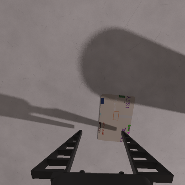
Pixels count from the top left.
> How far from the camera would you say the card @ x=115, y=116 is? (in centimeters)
roughly 14.6 centimeters
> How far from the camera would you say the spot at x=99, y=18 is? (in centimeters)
roughly 11.8 centimeters
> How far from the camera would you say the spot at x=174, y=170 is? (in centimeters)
roughly 15.6 centimeters
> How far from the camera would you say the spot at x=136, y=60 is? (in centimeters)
roughly 12.3 centimeters
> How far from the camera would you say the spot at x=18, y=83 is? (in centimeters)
roughly 15.4 centimeters
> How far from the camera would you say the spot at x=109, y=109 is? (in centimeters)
roughly 14.4 centimeters
